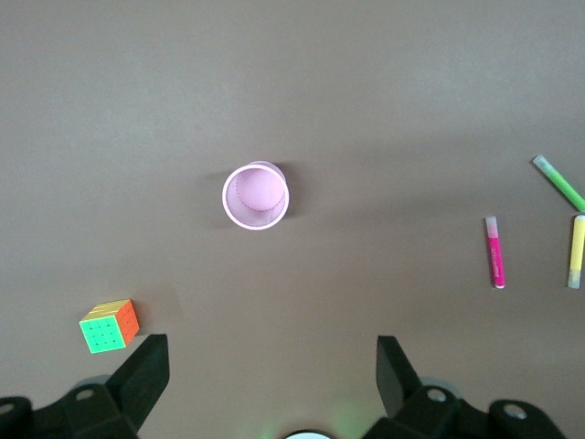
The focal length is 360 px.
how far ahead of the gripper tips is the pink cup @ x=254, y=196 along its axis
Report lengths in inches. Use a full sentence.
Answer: Along the tool axis, the pink cup @ x=254, y=196 sits beyond the tool tip by 16.2 inches.
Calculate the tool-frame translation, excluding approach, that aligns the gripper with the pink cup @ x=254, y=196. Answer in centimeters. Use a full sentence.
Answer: Aligning the claw with the pink cup @ x=254, y=196 in the end effector's frame takes 5.6 centimeters to the left and 7.0 centimeters up.
